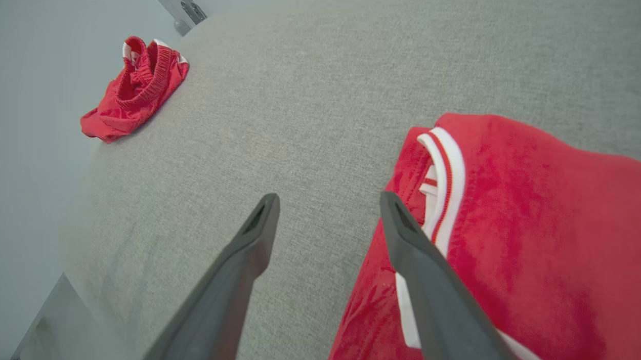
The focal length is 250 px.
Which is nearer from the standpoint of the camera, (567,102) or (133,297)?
(567,102)

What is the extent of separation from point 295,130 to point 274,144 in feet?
0.075

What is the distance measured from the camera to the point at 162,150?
298 mm

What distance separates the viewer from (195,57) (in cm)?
38.0

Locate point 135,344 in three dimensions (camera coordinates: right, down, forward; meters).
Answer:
(-0.168, 0.151, 0.221)

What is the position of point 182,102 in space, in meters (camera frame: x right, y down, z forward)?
(-0.180, -0.102, 0.327)

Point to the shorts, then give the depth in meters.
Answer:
(135, 88), 0.343 meters

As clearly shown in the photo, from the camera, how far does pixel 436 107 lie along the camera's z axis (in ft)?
0.597

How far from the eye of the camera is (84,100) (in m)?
0.690

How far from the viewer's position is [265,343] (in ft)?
0.544

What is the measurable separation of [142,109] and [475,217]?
391 millimetres

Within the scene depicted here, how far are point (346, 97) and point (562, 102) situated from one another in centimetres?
14.6

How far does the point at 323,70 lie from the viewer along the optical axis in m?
0.245

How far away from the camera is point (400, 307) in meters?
0.127

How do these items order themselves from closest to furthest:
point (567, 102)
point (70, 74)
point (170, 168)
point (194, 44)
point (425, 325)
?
point (425, 325) < point (567, 102) < point (170, 168) < point (194, 44) < point (70, 74)

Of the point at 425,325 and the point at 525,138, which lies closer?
the point at 425,325

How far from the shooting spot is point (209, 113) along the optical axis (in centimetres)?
28.9

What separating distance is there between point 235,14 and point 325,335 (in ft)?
1.515
